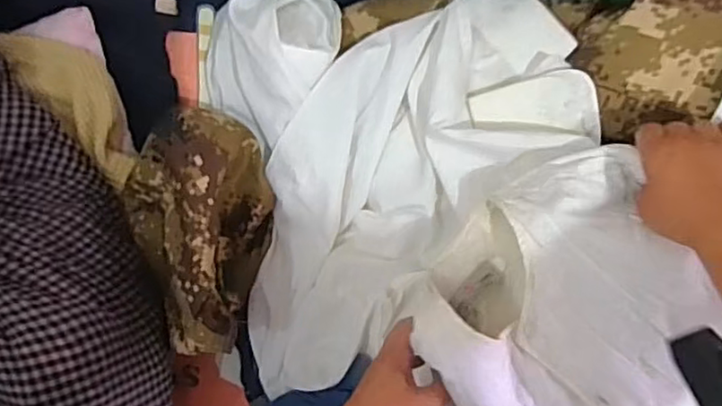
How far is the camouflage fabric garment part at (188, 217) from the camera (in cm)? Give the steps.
Edge pixels: (165, 120), (230, 352)
Real span ≈ 27.3 cm
Span in the image = √((230 - 165)² + (352 - 120)²) = 241 px
Focal length ≈ 630 px
Depth = focal length · real span / span in the image = 630 · 27.3 / 241 = 71.4 cm
